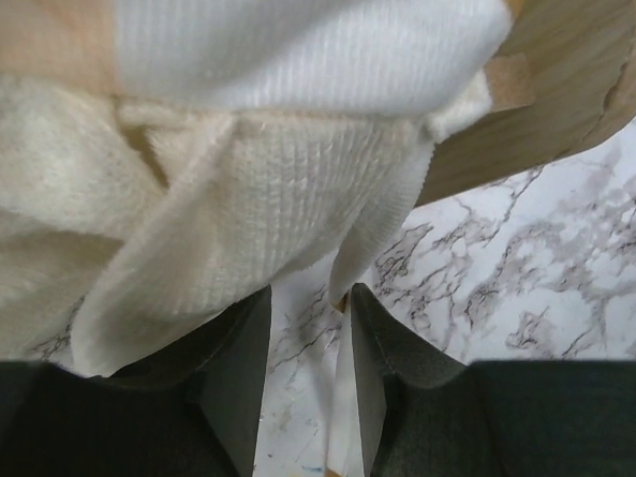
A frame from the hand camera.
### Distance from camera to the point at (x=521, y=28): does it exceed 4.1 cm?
Yes.

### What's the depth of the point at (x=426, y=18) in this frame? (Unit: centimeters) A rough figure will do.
Approx. 6 cm.

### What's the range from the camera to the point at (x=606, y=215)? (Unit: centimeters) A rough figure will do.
Approx. 26 cm.

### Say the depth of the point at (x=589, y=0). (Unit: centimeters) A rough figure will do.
Approx. 8 cm.

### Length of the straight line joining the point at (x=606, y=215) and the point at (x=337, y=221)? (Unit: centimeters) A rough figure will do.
Approx. 25 cm.

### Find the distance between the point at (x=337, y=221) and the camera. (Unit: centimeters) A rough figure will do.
Approx. 9 cm.

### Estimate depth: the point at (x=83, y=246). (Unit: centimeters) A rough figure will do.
Approx. 8 cm.

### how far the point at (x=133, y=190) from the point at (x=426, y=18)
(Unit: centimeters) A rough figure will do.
Approx. 5 cm.

